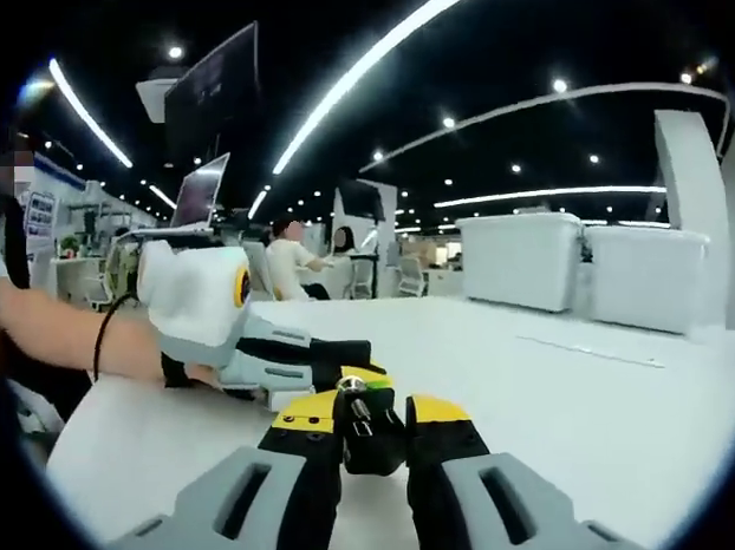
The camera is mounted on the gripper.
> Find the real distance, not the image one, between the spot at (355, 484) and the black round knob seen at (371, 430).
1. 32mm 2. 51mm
2
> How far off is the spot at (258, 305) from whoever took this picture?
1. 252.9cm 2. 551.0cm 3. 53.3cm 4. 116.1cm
3
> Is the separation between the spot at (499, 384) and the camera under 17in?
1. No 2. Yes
2
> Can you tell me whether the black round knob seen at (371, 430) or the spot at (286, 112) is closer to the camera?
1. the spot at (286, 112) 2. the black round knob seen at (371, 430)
2
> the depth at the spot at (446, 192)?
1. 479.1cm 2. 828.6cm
1
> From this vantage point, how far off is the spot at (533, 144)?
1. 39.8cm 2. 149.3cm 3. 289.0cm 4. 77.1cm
3
